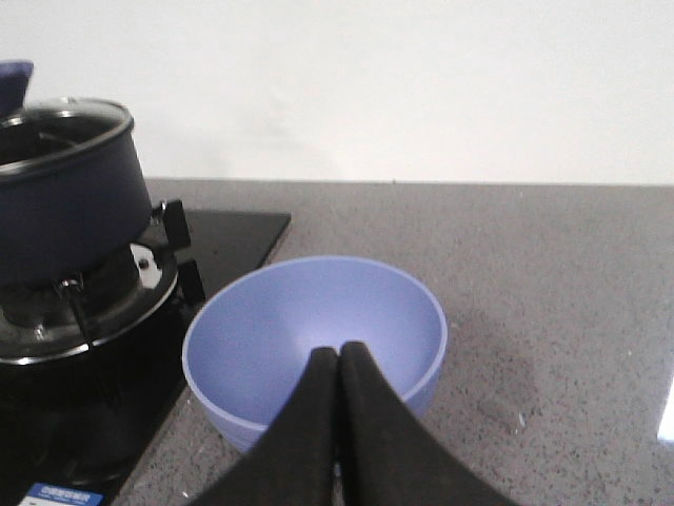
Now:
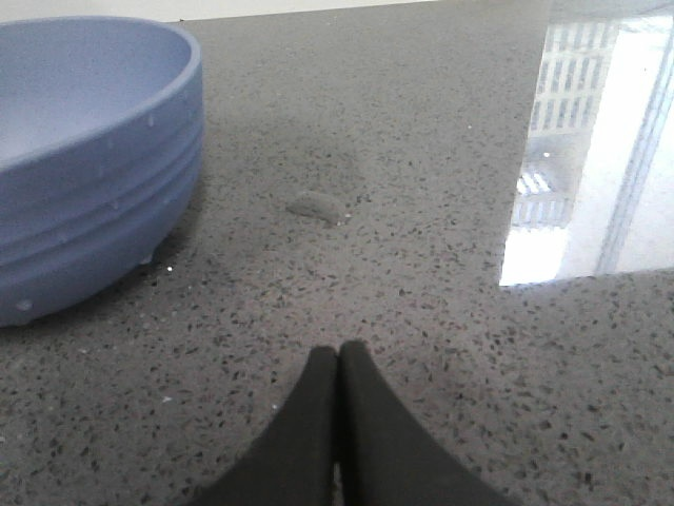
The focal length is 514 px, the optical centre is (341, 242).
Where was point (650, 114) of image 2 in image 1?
out of view
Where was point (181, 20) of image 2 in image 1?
[394, 181]
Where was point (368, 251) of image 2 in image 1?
[537, 463]
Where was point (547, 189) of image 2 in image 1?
out of view
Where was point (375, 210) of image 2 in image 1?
[545, 425]
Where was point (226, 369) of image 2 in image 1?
out of view
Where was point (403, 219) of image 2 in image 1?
[566, 439]
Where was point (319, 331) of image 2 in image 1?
out of view
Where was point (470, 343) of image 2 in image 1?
out of view
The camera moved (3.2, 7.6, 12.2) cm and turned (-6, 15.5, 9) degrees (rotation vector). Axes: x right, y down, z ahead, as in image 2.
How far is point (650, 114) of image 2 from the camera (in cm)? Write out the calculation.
Same point in image 1: out of view, so can't triangulate
Depth by eye ≈ 29.0 cm
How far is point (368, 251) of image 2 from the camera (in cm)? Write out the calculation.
Same point in image 1: (537, 463)
Lens distortion: small
Without the rotation = (537, 463) rotated by (6, -15.5, -9) degrees = (410, 370)
Parallax in y = 370 - 251 = 119 px
Pixels from centre = 370 - 242 = 128 px
Depth = (focal length · move down - pixels from centre · move ahead) / parallax = (514 · 7.6 - 128 · 12.2) / 119 = (3906.4 - 1561.6) / 119 = 2344.8 / 119 = 19.7 cm
